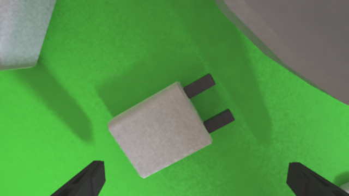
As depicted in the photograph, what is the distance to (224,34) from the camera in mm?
113

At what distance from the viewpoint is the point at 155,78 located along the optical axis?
0.118m

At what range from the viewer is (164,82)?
0.119 m

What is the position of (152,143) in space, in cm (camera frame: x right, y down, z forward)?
(-1.1, 2.3, 11.1)

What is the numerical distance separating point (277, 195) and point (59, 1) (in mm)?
167

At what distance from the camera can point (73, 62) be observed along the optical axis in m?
0.117

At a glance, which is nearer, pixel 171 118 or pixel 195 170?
pixel 171 118

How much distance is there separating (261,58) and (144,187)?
0.336ft

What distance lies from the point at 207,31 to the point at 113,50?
51 millimetres

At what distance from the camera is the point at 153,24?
0.112m

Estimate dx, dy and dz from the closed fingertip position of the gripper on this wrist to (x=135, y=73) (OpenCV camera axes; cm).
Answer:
(-3.3, -5.3, 0.2)

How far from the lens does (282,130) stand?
4.88 inches

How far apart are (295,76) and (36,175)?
0.163m

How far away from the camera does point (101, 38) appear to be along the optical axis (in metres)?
0.114

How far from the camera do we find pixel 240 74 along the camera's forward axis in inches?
4.61

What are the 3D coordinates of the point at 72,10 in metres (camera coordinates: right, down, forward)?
(-0.053, -0.046, 0.111)

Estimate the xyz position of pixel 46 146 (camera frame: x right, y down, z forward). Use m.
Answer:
(-0.076, 0.029, 0.128)

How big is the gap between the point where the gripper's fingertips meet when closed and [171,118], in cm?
3.3

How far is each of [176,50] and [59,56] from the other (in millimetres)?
63

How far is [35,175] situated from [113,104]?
0.069 meters

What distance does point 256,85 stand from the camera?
4.66 inches

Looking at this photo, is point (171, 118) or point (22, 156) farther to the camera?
point (22, 156)
